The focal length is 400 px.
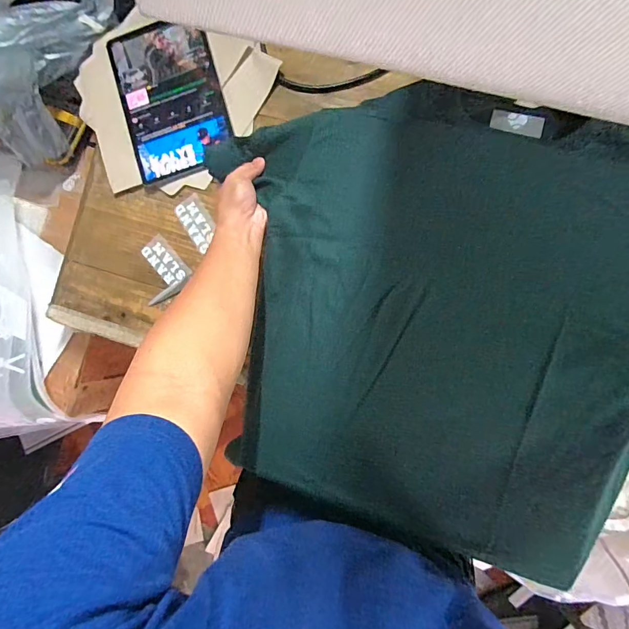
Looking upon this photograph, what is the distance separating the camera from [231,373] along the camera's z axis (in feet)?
1.218

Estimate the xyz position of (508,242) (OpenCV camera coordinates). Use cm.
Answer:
(21.8, -8.1, 45.4)

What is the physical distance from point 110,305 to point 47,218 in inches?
10.61

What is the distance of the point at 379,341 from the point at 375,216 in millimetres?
146

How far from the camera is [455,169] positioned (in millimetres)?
456

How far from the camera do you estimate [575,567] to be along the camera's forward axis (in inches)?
17.09

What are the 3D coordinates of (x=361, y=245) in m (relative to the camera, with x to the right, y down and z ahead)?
(0.054, -0.080, 0.469)

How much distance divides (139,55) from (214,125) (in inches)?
7.04

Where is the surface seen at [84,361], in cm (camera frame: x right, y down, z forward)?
(-43.4, 8.8, 75.3)

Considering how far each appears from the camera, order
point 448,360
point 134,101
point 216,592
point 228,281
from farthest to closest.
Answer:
point 134,101, point 448,360, point 228,281, point 216,592

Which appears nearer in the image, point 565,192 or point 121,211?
point 565,192

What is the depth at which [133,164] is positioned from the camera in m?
0.640

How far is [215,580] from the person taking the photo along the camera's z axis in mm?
253

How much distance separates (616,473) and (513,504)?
11.4cm

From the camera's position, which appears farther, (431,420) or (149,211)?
(149,211)

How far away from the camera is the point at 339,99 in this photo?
61.6cm

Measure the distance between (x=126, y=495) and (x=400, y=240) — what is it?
36.2cm

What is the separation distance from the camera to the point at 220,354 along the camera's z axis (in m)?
0.368

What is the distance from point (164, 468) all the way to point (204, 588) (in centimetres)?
7.4

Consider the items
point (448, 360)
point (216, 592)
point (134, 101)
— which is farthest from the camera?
point (134, 101)

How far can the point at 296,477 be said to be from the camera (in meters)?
0.475

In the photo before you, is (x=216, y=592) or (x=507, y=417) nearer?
(x=216, y=592)

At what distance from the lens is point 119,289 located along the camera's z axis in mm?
656
